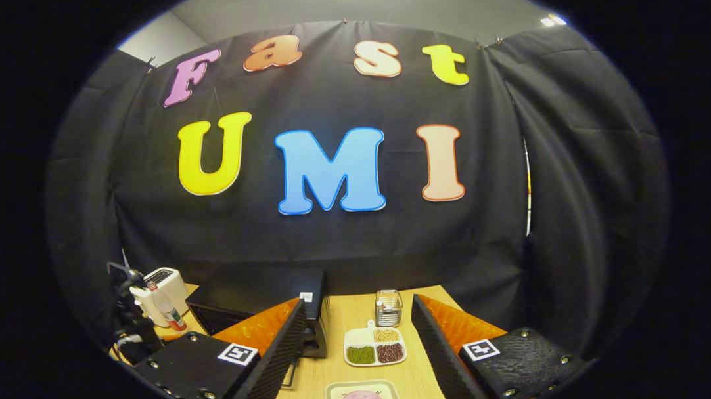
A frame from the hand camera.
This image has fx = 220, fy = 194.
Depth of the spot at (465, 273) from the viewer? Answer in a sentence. The distance between the lens and the spot at (465, 273) is 705 mm.
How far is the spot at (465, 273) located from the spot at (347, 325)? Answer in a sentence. The Euclidean distance from the spot at (465, 273) to the spot at (347, 325) measures 508 mm.
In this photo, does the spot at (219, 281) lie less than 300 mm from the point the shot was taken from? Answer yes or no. no
